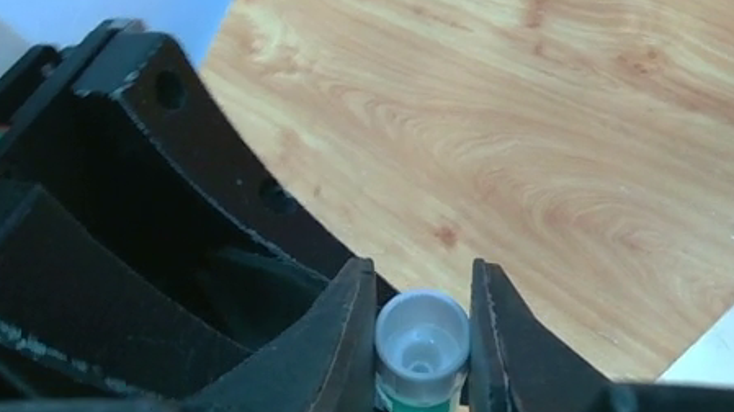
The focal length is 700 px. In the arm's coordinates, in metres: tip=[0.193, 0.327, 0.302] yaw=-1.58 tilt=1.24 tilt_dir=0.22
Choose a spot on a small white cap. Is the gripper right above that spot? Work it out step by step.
Small white cap: at (424, 322)
Spot straight below the gripper: (709, 358)
Gap right in the image ≈ 0.012 m (measured in the arm's xy plane; from this camera angle, the point appears left of the landing spot)
Gap up in the image ≈ -0.010 m (measured in the arm's xy plane; from this camera angle, the point appears above the landing spot)
Image right, in the arm's axes = (cos(yaw), sin(yaw)) = (cos(-1.58), sin(-1.58)) = (-0.009, -1.000)
Image up, in the arm's axes = (-sin(yaw), cos(yaw)) = (1.000, -0.009)
Move = gap right × image right + gap up × image up = 0.012 × (-0.009, -1.000) + (-0.010) × (1.000, -0.009) = (-0.010, -0.012) m
Goal = tip + move = (0.193, 0.327) + (-0.010, -0.012) = (0.183, 0.315) m
Length of the move = √((-0.010)² + (-0.012)²) = 0.016 m
Lined up (within 0.02 m)? 0.016 < 0.02, so yes
